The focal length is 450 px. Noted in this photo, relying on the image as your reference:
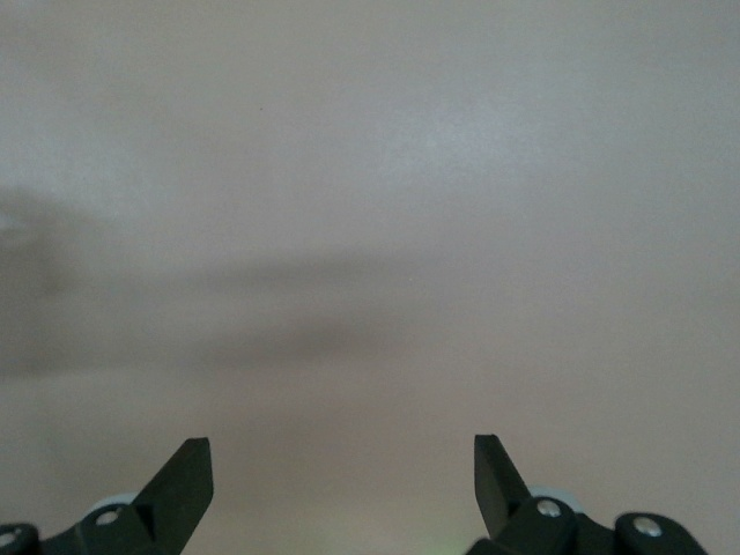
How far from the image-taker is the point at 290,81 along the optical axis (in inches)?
21.22

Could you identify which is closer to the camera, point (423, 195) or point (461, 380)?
point (423, 195)

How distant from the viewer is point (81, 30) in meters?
0.535

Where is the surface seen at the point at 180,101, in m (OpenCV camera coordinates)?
(-0.237, -0.220, 0.548)

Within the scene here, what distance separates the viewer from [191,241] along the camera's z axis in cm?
58.1

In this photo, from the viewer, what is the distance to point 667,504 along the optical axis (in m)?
0.628

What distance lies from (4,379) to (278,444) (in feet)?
1.305

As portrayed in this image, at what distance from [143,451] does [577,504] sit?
0.618 meters

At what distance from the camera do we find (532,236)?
565mm

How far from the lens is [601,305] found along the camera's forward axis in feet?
1.895

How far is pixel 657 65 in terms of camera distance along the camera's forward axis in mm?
520

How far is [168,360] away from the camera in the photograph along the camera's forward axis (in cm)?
61.3

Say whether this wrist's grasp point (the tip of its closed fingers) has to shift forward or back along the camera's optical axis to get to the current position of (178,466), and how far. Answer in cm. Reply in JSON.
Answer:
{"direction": "back", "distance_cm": 3.4}

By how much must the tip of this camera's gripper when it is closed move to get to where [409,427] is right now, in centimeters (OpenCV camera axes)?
(6.2, 14.6, 45.7)

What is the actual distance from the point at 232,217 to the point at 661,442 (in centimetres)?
65.3

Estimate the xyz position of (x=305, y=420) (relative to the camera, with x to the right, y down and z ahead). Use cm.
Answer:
(-9.4, 19.7, 62.4)

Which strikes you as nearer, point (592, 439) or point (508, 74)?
point (508, 74)

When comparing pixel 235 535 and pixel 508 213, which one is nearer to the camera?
pixel 508 213

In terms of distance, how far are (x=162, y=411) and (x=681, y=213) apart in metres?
0.735

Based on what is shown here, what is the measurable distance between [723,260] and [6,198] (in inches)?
36.40

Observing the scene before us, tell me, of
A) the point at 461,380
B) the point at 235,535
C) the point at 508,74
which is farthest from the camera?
the point at 235,535

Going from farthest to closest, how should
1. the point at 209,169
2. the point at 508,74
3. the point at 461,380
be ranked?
the point at 461,380 → the point at 209,169 → the point at 508,74

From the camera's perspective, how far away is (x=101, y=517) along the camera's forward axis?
103 millimetres

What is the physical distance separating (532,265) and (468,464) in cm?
29.1

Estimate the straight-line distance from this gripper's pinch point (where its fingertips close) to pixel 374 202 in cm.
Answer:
42.9

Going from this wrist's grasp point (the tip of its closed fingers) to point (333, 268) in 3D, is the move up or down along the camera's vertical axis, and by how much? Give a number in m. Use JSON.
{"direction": "up", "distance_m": 0.073}

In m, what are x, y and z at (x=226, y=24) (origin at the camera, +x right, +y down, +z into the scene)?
(-0.175, -0.304, 0.529)
